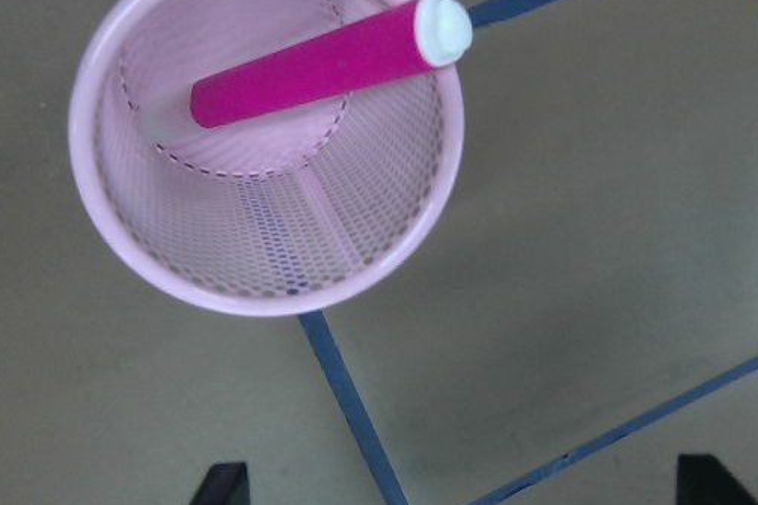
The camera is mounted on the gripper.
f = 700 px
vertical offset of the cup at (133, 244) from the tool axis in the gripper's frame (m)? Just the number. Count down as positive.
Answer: -0.052
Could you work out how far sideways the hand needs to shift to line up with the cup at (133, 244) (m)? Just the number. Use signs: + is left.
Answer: +0.075
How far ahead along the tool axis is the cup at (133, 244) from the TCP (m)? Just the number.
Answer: 0.006
